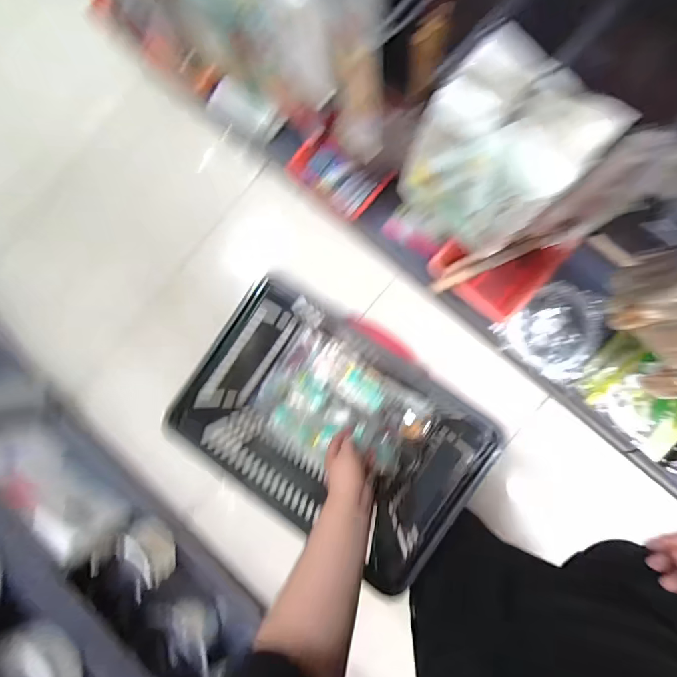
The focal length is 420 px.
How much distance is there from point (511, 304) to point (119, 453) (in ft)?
4.60

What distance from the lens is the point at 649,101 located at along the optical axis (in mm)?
744

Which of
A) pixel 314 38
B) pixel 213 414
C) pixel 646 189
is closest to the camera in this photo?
pixel 646 189

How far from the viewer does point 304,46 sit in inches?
28.91

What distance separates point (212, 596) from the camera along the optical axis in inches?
50.57

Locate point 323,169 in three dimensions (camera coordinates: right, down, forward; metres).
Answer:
(-0.045, -0.505, 1.271)

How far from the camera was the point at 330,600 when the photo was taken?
0.49 metres

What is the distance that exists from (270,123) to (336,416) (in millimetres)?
902

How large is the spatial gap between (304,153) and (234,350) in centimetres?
77.0

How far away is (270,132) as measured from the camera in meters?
1.26

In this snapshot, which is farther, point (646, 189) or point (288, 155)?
point (288, 155)

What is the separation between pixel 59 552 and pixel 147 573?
0.804 ft

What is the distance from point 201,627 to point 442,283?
1.20m

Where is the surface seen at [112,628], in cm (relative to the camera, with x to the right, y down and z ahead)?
(-57.9, 74.4, 108.7)

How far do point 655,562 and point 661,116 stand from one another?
0.73 meters

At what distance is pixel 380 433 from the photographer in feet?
2.82

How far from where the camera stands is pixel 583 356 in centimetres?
118.0

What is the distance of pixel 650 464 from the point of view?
1133 mm

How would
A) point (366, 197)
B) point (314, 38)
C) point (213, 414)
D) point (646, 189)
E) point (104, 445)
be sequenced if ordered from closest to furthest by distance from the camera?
point (646, 189), point (314, 38), point (213, 414), point (366, 197), point (104, 445)

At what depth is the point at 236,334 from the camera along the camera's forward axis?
72.7 cm

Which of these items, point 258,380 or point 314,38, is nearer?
point 314,38

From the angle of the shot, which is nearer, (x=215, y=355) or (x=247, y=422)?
(x=215, y=355)

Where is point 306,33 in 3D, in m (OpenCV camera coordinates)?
(-0.052, -0.502, 0.697)
